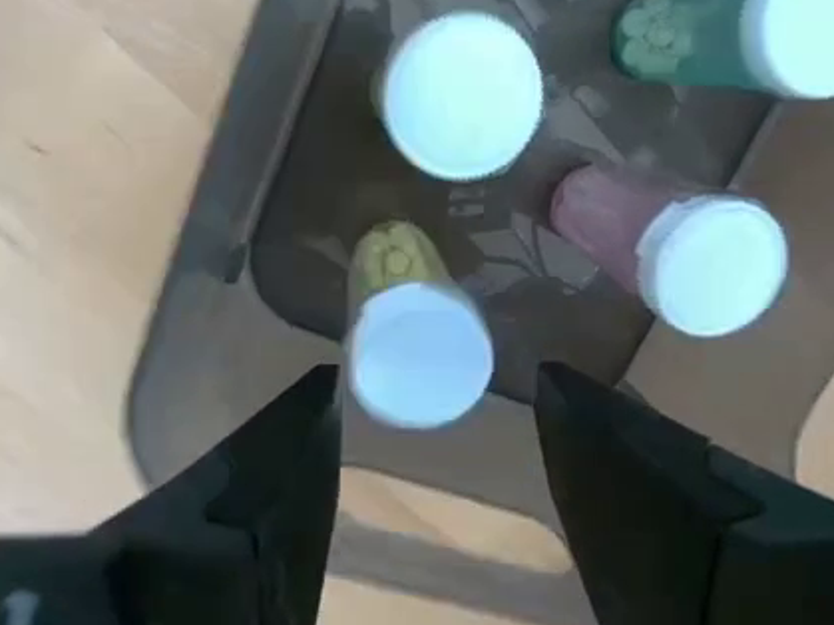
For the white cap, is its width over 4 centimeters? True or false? false
